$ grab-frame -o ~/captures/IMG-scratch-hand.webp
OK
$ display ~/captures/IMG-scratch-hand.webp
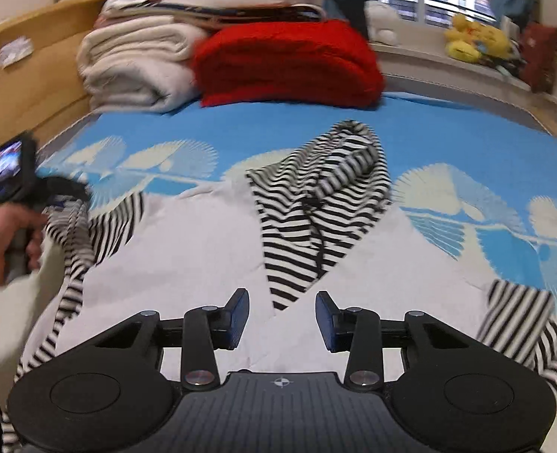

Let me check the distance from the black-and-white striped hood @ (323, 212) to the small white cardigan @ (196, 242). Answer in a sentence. In the real scene, the black-and-white striped hood @ (323, 212) and the small white cardigan @ (196, 242) are separated by 7.2 inches, point to point.
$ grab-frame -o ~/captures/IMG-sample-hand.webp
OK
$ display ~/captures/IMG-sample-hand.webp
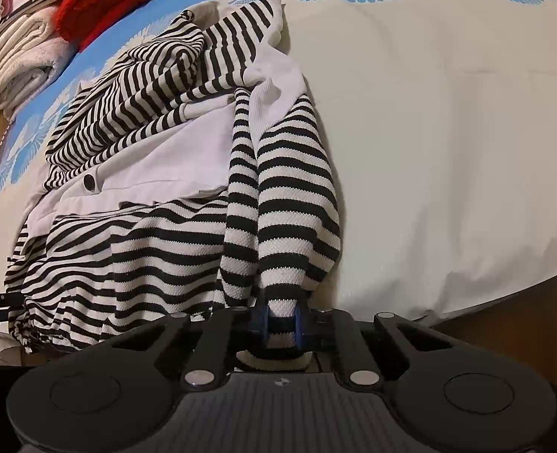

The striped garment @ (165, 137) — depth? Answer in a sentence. Measured from the camera, the striped garment @ (165, 137) is 10.6 inches away.
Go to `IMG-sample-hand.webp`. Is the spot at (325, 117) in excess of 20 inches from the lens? no
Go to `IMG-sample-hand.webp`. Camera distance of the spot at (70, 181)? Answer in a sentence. Measured from the camera, the spot at (70, 181) is 12.6 inches away.
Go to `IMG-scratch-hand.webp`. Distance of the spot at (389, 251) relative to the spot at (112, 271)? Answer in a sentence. The straight-line distance between the spot at (112, 271) and the spot at (389, 251) is 14.3 inches.
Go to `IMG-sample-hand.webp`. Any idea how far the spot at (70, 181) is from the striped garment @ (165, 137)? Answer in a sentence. The estimated distance from the striped garment @ (165, 137) to the spot at (70, 181) is 7.6 inches.
